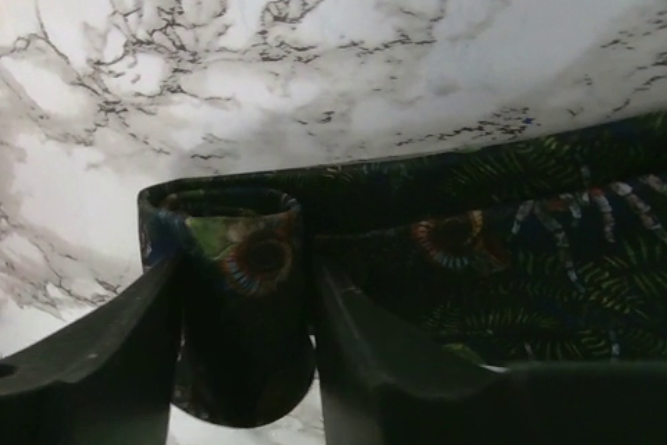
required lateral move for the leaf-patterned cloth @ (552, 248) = right
